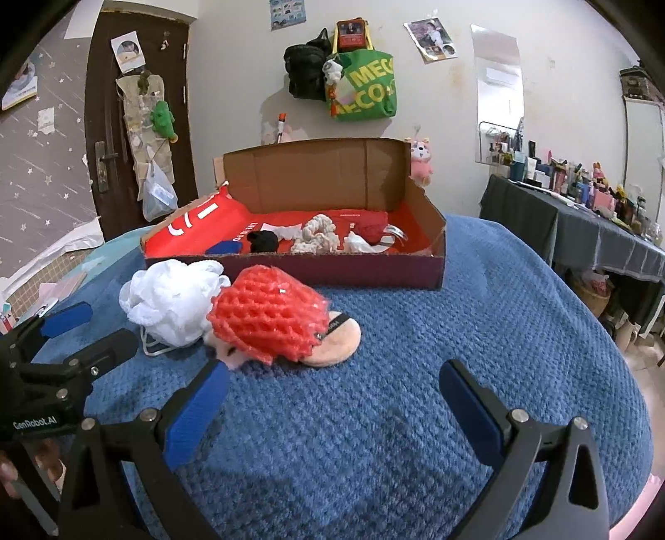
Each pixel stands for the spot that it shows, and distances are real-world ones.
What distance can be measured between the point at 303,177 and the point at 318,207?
64 millimetres

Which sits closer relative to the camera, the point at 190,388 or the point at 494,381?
the point at 190,388

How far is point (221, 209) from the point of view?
1.406 feet

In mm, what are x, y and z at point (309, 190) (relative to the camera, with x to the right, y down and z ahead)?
(-45, -182, 452)

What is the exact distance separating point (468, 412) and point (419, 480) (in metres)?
0.058

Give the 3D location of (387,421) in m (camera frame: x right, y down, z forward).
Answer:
(0.032, 0.078, 0.132)

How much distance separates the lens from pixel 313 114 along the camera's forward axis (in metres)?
1.127

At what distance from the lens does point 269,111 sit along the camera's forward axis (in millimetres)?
1147

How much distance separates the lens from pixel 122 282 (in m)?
0.281

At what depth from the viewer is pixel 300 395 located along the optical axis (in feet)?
0.498

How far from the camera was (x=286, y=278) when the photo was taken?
0.516ft

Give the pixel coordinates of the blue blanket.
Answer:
(457, 353)

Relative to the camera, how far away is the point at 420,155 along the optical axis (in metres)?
1.075

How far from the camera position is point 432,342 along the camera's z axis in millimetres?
185

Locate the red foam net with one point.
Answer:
(266,318)

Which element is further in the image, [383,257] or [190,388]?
[383,257]

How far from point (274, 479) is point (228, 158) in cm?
51.1

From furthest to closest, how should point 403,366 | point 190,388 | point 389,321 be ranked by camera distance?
1. point 389,321
2. point 403,366
3. point 190,388

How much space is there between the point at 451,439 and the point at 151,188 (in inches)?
57.00
